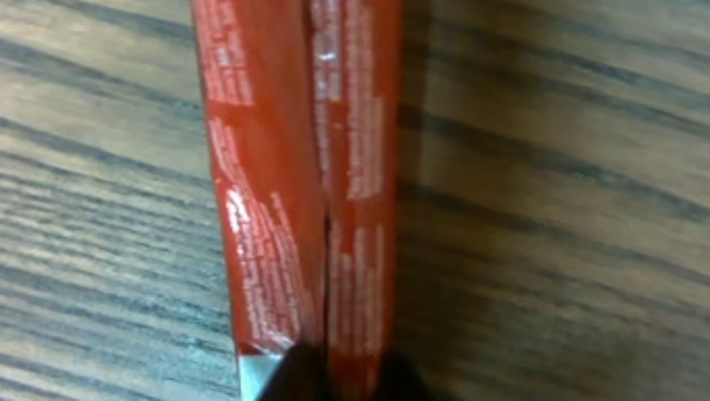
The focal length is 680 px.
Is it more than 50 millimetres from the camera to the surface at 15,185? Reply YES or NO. YES
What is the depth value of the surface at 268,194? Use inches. Its depth is about 3.3 inches.
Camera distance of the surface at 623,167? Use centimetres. 8.5 centimetres from the camera.
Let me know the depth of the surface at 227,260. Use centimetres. The camera is 9.2 centimetres from the surface at 227,260.
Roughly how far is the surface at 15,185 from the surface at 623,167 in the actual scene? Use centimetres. Close to 8.4 centimetres.
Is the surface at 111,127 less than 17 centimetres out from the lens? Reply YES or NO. YES
